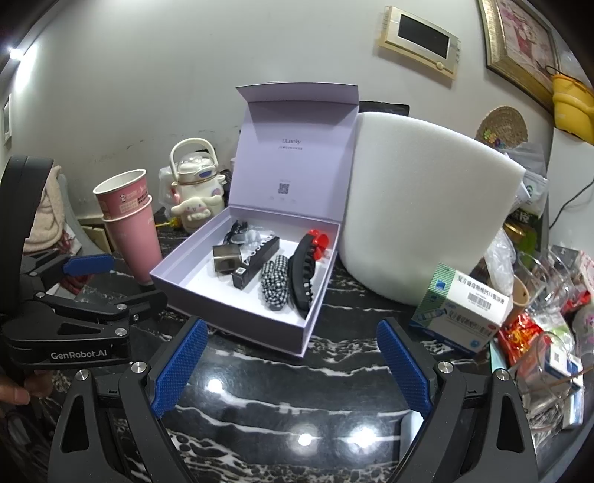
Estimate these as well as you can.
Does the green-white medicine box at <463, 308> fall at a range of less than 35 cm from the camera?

Yes

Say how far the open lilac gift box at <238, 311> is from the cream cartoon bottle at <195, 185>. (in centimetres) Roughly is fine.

26 cm

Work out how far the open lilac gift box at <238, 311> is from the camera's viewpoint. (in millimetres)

237 mm

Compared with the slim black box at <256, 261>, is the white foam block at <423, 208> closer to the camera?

Yes

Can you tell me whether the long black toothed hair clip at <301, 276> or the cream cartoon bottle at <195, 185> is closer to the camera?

The long black toothed hair clip

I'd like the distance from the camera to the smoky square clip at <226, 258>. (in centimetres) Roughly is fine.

34 cm

